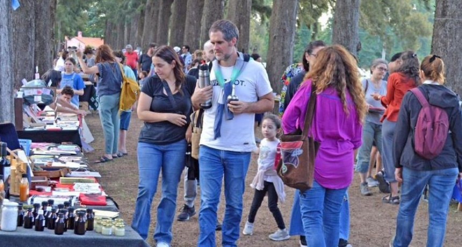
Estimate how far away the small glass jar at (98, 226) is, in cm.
512.9
